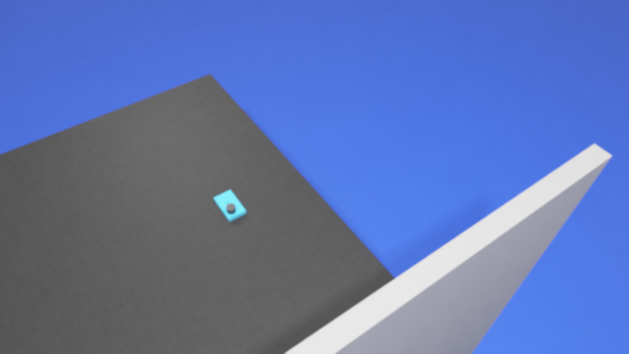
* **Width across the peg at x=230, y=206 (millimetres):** 21 mm
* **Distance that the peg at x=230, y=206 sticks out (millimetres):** 14 mm
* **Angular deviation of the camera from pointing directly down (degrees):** 41°
